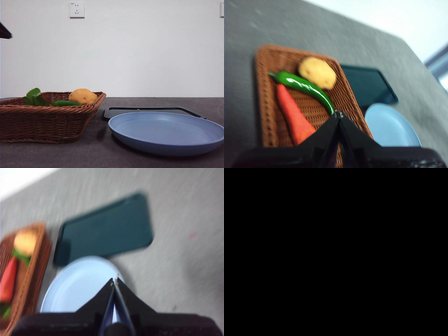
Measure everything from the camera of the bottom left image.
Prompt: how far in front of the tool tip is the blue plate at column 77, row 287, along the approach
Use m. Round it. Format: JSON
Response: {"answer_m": 0.20}

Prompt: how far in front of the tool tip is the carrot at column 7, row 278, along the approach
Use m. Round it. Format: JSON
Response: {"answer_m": 0.28}

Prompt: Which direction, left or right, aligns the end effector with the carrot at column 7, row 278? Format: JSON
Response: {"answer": "left"}

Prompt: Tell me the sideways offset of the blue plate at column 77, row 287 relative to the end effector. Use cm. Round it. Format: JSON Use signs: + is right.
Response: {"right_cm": -8}

